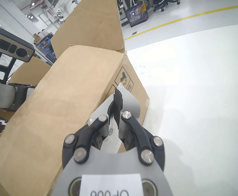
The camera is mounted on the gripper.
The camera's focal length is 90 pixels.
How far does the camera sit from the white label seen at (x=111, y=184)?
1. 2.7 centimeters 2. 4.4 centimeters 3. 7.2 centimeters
2. 4.4 centimeters

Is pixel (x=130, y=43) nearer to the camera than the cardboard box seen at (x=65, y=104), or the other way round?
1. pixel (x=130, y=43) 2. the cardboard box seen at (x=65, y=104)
2. the cardboard box seen at (x=65, y=104)

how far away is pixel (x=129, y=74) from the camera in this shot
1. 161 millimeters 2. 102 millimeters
1. 161 millimeters

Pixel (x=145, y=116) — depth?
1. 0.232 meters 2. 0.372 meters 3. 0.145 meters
1. 0.232 meters

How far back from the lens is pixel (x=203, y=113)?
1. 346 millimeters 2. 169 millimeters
2. 169 millimeters

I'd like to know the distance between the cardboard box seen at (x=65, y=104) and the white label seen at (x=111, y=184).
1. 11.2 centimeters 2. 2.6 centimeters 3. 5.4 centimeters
1. 11.2 centimeters

